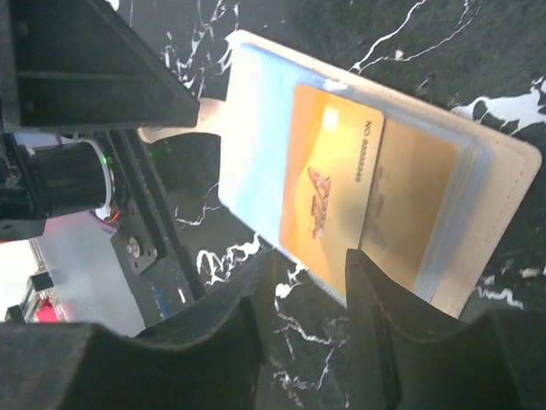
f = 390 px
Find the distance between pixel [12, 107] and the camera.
Around 15.7 centimeters
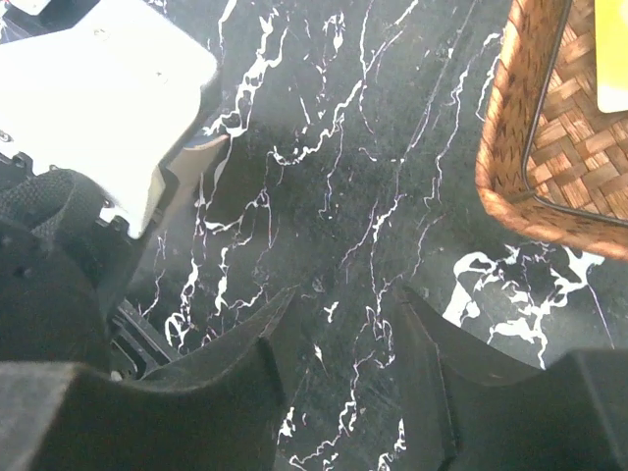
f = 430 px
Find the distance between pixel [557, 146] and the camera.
Around 18.3 centimeters
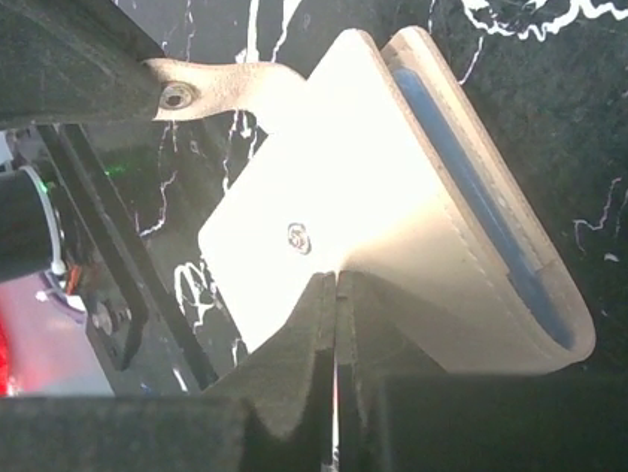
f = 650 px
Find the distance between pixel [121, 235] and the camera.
Around 34.7 centimeters
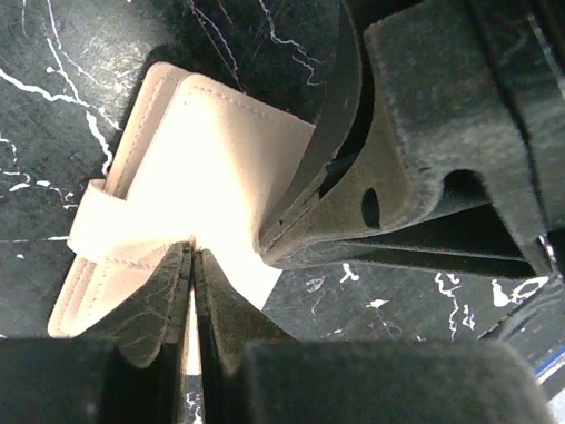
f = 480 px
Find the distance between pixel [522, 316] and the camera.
Around 34.3 centimeters
